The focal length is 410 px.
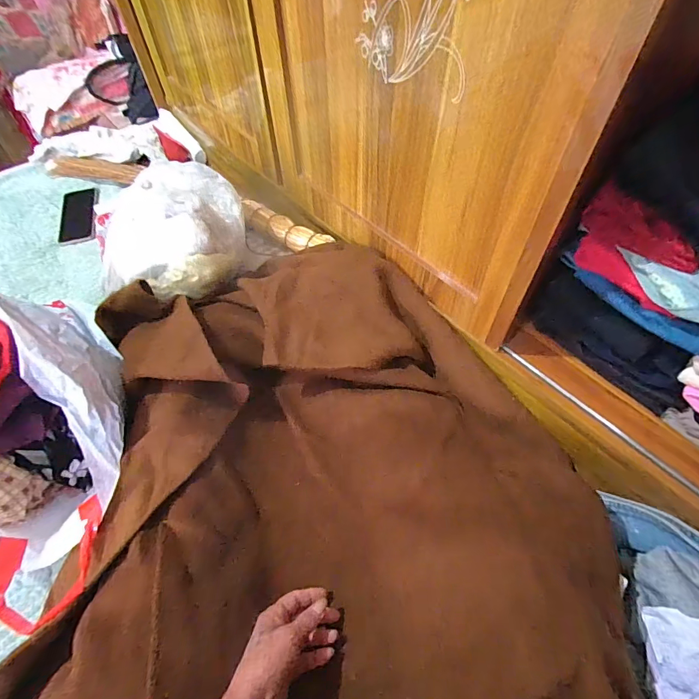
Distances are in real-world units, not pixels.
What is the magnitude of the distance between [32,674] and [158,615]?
0.181m

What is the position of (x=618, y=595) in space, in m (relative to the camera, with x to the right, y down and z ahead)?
(0.291, 0.266, 0.439)

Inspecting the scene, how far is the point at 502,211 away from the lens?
48.0 cm

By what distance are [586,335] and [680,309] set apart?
140mm

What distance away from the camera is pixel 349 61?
1.784ft

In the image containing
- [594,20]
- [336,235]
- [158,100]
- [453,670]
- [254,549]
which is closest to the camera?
[594,20]

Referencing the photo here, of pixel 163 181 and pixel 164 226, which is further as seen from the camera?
pixel 163 181

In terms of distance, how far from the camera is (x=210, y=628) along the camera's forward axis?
1.342 ft

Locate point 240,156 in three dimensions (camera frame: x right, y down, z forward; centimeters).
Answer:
(-25.2, -44.6, 94.2)

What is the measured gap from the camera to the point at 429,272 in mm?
635

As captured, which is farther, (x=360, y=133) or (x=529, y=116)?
(x=360, y=133)

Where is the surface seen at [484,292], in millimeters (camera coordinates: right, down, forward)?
(189, -80, 568)

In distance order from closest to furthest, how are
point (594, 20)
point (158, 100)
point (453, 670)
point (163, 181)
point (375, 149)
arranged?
point (594, 20)
point (453, 670)
point (375, 149)
point (163, 181)
point (158, 100)

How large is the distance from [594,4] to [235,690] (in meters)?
0.630

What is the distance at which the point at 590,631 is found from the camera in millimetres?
363

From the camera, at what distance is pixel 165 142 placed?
111.6 cm

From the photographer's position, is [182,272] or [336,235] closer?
[182,272]

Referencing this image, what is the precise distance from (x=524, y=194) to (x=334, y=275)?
297 mm

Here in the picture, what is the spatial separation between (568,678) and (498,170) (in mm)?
493

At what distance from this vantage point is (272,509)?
0.538 metres

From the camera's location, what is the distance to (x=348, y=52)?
535 millimetres

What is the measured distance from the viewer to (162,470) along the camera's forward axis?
20.23 inches

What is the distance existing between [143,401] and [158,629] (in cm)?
28.5
